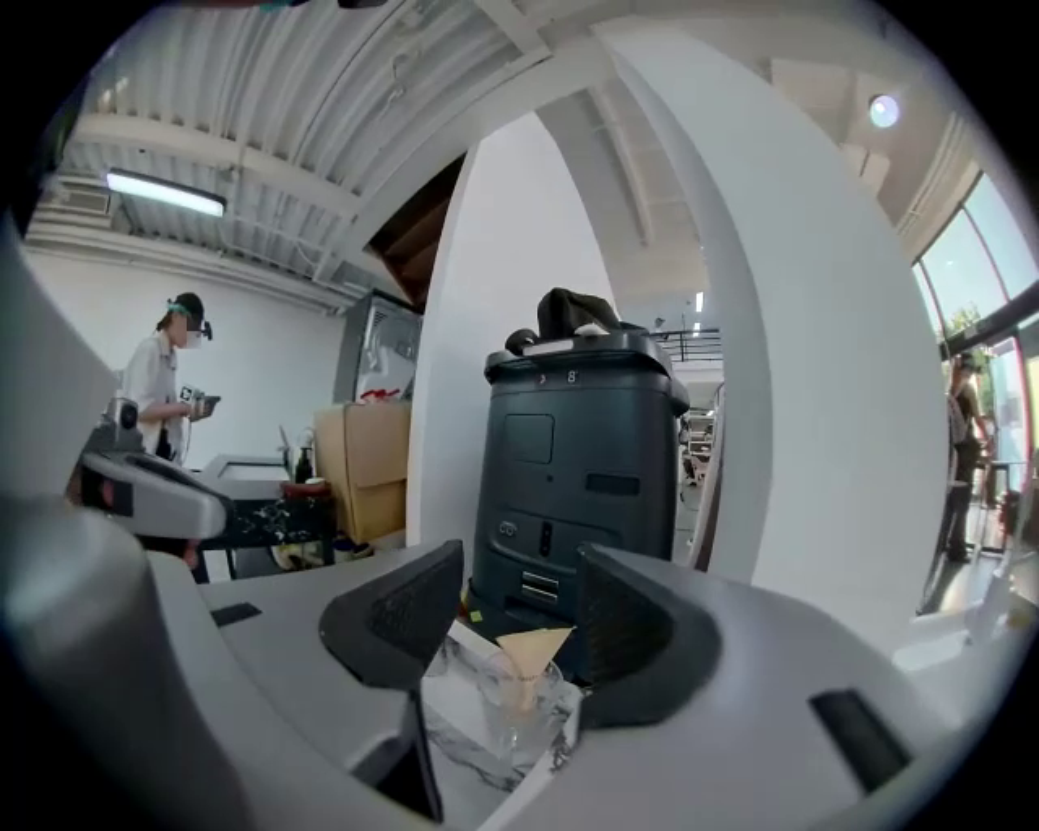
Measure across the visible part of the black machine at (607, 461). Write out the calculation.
Actual span ≈ 51.1 cm
Edges: (483, 453), (678, 466)
Apparent span = sqrt((678 - 483)^2 + (466 - 453)^2) = 195 px
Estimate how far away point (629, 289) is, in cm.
516.7
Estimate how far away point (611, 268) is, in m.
5.06
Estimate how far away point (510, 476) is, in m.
0.64
